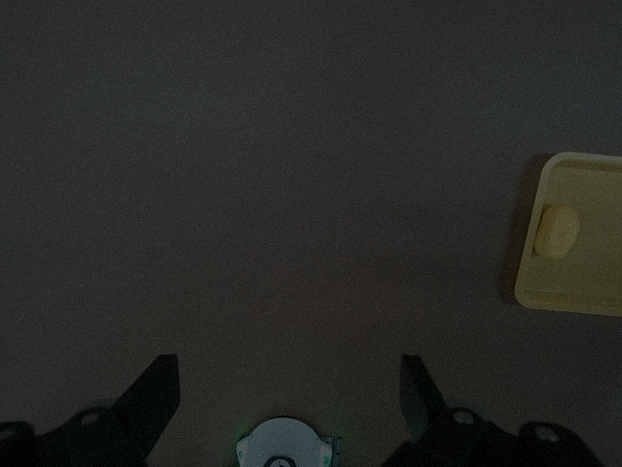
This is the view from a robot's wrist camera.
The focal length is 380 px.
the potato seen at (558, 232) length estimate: 92 mm
